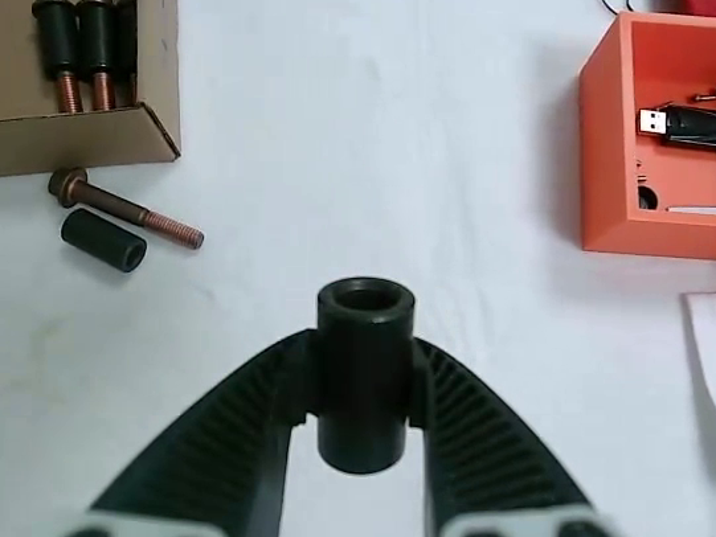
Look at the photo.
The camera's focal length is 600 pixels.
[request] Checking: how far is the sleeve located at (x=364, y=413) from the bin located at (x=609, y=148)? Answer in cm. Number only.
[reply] 19.9
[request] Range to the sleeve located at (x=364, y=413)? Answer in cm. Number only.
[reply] 13.2
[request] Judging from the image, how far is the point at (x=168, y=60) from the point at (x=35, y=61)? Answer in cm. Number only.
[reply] 7.9
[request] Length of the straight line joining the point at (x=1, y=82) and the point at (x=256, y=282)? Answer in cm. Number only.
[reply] 17.3
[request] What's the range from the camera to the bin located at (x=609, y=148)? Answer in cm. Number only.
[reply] 27.0
